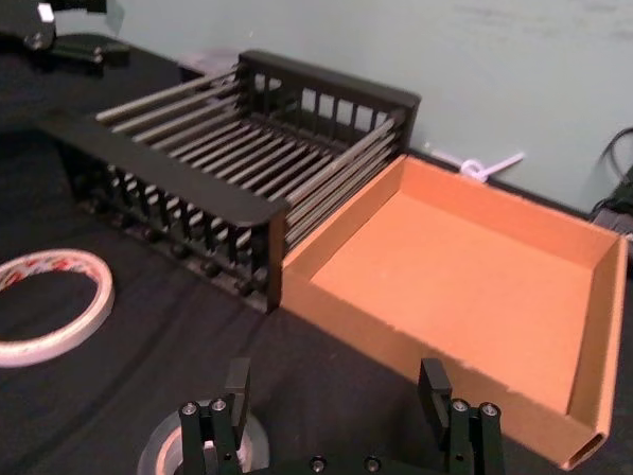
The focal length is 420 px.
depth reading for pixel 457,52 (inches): 17.2
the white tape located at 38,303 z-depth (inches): 11.0
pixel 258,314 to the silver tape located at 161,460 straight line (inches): 4.5
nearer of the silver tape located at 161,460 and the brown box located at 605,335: silver tape
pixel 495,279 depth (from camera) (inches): 13.3
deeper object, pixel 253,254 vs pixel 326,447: pixel 253,254
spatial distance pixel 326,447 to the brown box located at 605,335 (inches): 7.4
